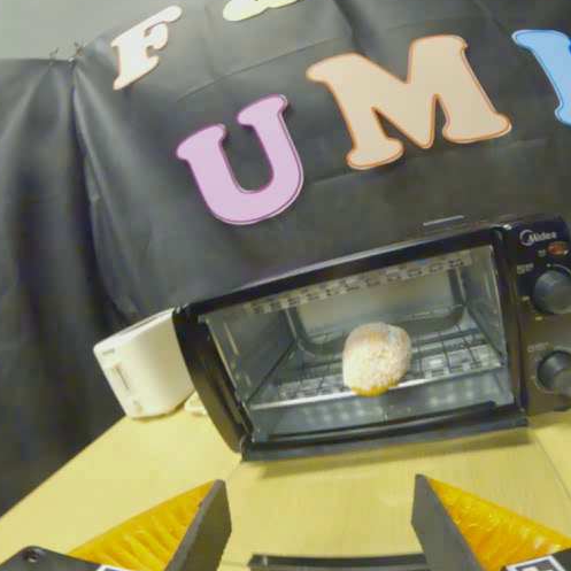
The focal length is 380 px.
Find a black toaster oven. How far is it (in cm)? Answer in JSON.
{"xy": [550, 311], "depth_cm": 23.9}
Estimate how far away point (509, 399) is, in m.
0.296
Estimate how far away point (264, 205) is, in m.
0.774
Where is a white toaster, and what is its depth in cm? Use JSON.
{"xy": [143, 365], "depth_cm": 55.5}
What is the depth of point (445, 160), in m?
0.638
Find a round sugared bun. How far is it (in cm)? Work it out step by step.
Position in the image: (376, 356)
Edge pixels: (342, 359), (410, 359)
Size in the image = 410 - 342 = 68 px
Real size ≈ 5.5 cm
Distance = focal length * real size / size in the image = 380 * 5.5 / 68 = 30.7 cm
